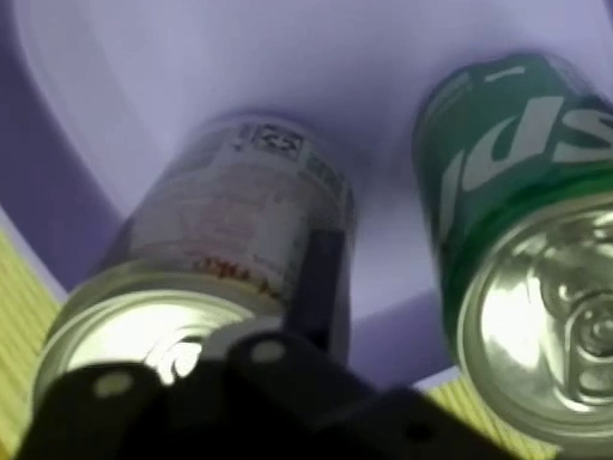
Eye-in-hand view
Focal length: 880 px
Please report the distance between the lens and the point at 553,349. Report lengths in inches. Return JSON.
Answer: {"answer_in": 6.1}
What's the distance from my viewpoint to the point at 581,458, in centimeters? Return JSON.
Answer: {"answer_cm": 9.9}
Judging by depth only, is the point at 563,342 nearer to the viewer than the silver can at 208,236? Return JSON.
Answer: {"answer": true}
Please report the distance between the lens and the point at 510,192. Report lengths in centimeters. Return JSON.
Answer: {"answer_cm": 16.4}
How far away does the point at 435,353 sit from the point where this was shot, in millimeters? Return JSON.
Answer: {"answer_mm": 265}
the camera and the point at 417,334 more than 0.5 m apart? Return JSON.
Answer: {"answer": false}
